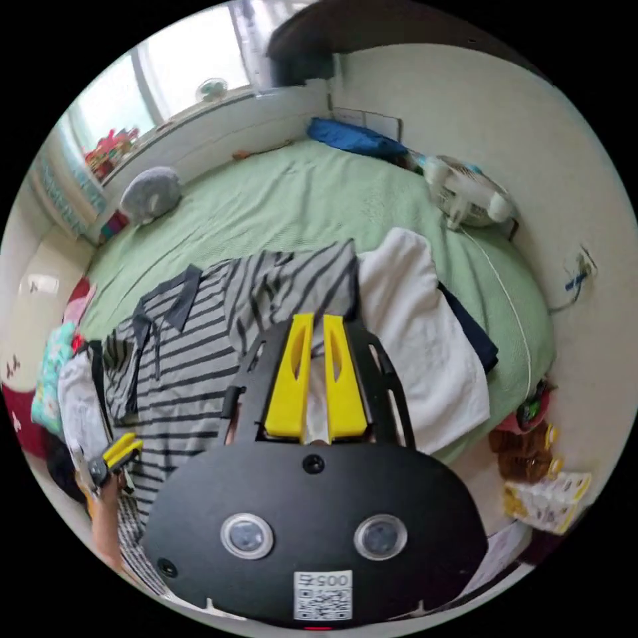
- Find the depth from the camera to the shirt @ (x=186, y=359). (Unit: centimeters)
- approx. 30.4 cm
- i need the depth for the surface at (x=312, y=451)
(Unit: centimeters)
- approx. 4.8 cm
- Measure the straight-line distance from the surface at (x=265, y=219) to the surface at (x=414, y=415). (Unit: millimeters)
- approx. 535 mm
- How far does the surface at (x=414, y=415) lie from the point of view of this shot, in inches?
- approx. 8.0 in
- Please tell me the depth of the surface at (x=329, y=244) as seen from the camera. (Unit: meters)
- approx. 0.373 m
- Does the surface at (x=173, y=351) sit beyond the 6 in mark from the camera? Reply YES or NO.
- YES
